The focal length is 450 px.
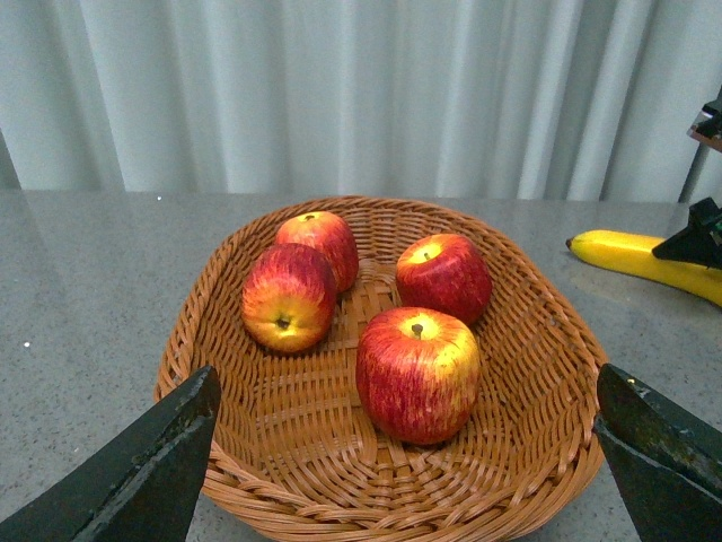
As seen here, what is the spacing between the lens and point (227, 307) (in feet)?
1.023

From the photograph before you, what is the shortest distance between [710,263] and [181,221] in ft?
1.831

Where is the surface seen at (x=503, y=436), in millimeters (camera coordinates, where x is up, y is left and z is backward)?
(-90, -82, -256)

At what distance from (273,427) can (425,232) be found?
24.0 cm

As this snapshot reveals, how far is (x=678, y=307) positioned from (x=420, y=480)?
1.061 ft

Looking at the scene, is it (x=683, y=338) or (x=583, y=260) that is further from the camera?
(x=583, y=260)

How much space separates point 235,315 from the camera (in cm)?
31.5

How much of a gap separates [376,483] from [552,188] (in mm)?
570

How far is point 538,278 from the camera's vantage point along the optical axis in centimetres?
31.5

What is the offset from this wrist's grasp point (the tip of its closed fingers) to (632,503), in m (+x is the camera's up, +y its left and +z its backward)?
(-0.023, -0.044, 0.015)

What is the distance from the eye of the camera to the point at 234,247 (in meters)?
0.355

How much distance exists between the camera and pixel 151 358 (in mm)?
334

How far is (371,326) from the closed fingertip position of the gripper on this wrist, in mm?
150

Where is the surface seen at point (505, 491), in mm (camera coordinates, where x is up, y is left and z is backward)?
(-81, -55, -168)

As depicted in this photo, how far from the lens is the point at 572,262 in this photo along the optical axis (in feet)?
1.582

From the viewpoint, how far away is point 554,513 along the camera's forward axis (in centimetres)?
16.3

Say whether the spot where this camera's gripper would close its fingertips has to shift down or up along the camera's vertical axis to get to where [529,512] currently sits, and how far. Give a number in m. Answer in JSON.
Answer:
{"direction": "down", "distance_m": 0.063}

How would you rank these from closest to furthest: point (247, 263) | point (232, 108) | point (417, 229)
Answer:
point (247, 263) → point (417, 229) → point (232, 108)

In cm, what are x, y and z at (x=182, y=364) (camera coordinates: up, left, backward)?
(-4.4, 9.2, -23.1)

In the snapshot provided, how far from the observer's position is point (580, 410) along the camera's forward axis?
21.6 cm

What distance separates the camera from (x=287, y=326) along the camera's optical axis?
0.302m

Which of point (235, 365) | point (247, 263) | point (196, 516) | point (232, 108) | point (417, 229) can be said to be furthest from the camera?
point (232, 108)

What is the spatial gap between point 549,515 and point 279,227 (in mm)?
304

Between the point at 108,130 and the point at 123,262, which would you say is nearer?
the point at 123,262

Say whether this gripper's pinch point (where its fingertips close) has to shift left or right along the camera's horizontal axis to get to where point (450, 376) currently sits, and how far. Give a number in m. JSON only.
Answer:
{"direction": "right", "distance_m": 0.036}

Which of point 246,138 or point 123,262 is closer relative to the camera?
point 123,262

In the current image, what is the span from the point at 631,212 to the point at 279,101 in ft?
1.673
